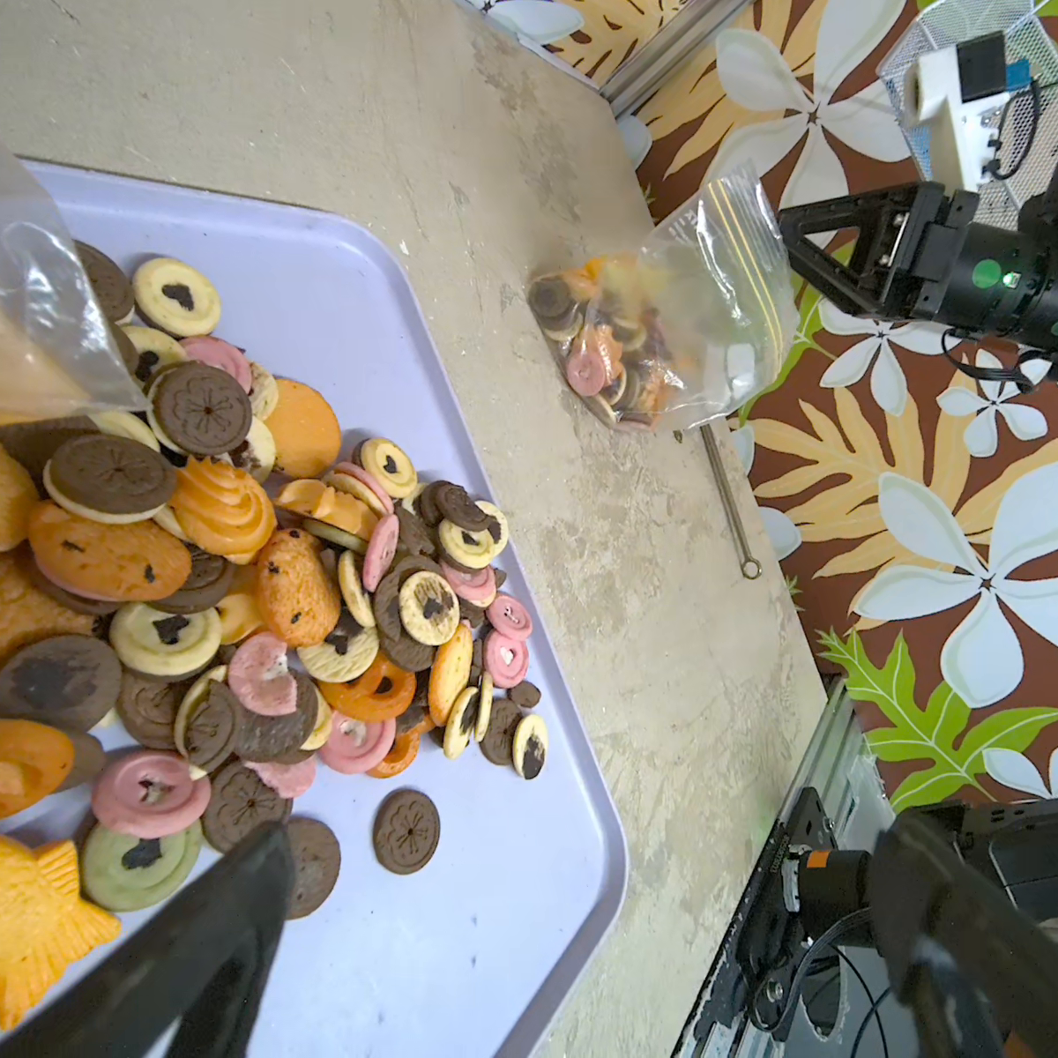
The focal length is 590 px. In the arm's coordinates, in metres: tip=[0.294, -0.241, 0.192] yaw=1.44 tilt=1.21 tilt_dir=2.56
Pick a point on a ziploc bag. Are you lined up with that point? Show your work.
Ziploc bag: pixel (671, 324)
Where the gripper would land if it went straight down: (185, 877)
Gap right in the picture ≈ 0.194 m
Gap up in the picture ≈ 0.334 m
Picture right, in the arm's axes = (cos(yaw), sin(yaw)) = (cos(1.44), sin(1.44)) = (0.130, 0.991)
Picture up, in the arm's axes = (-sin(yaw), cos(yaw)) = (-0.991, 0.130)
Move = gap right * picture right + gap up * picture up = 0.194 * (0.130, 0.991) + 0.334 * (-0.991, 0.130) = (-0.306, 0.236) m
Goal = tip + move = (0.294, -0.241) + (-0.306, 0.236) = (-0.012, -0.005) m
Length of the move = sqrt((-0.306)^2 + 0.236^2) = 0.386 m
Lined up (within 0.02 m)? 0.386 >= 0.02, so no
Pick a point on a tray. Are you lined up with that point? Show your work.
Tray: pixel (442, 960)
Where the gripper would land if it went straight down: (185, 877)
Gap right in the picture ≈ 0.109 m
Gap up in the picture ≈ -0.028 m
Picture right, in the arm's axes = (cos(yaw), sin(yaw)) = (cos(1.44), sin(1.44)) = (0.130, 0.991)
Picture up, in the arm's axes = (-sin(yaw), cos(yaw)) = (-0.991, 0.130)
Move = gap right * picture right + gap up * picture up = 0.109 * (0.130, 0.991) + (-0.028) * (-0.991, 0.130) = (0.042, 0.104) m
Goal = tip + move = (0.294, -0.241) + (0.042, 0.104) = (0.336, -0.137) m
Length of the move = sqrt(0.042^2 + 0.104^2) = 0.112 m
Lined up (within 0.02 m)? 0.112 >= 0.02, so no
